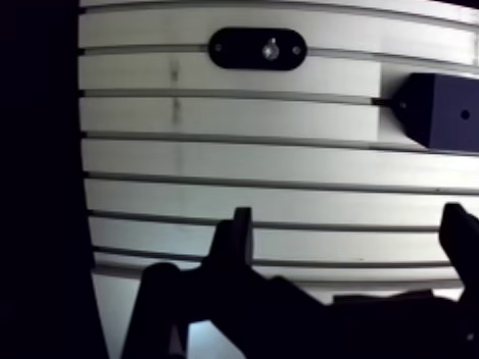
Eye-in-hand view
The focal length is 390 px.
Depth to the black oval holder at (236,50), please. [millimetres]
Looks like 396 mm.
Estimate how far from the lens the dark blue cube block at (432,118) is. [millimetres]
That's 357 mm.
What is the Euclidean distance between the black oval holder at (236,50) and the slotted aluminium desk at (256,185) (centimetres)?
Looks like 15.4 cm.
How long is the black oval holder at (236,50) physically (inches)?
About 4.1 in, I think.
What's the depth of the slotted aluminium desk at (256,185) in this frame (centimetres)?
Depth: 45.0 cm.
